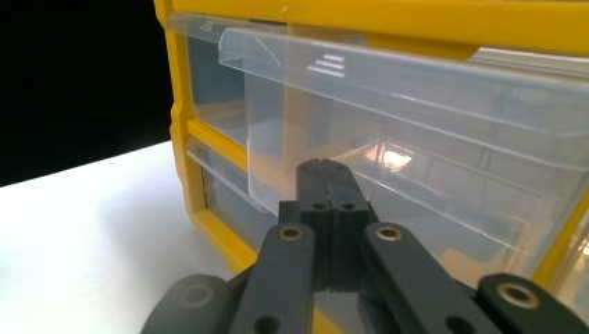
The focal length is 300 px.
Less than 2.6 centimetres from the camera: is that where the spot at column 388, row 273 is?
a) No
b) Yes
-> a)
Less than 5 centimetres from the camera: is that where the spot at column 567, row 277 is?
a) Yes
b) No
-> b)
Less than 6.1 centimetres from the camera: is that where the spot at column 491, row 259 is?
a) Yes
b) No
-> b)
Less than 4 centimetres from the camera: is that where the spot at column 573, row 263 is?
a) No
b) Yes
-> a)
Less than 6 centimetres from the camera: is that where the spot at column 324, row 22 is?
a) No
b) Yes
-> a)
